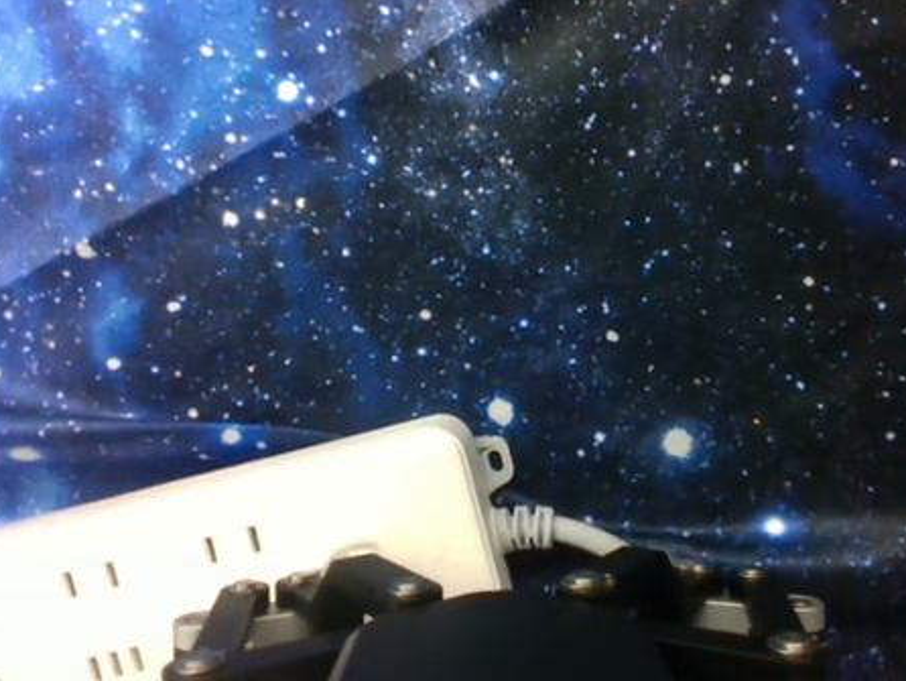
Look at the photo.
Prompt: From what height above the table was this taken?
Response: 0.27 m

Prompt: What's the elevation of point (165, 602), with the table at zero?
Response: 0.03 m

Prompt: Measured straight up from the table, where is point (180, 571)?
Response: 0.03 m

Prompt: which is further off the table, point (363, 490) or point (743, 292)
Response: point (363, 490)

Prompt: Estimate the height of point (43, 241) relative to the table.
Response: 0.00 m

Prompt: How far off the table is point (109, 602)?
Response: 0.03 m

